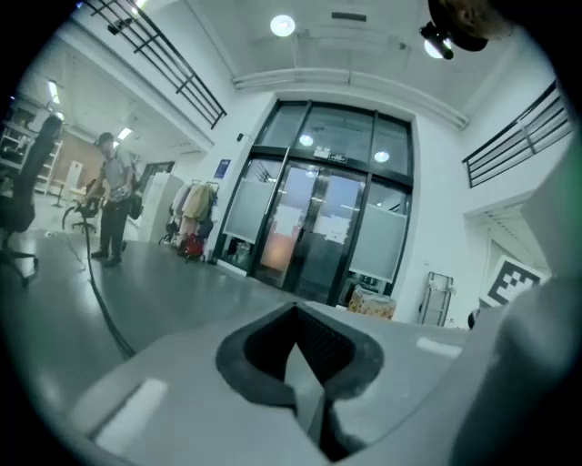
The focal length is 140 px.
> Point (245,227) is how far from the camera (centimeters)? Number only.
257.7
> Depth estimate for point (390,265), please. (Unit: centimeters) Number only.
197.1
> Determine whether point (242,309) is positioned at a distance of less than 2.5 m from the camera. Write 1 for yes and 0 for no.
1
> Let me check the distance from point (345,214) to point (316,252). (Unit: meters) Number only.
0.811
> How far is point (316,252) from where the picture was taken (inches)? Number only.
88.3
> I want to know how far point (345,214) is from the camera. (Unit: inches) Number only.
86.8
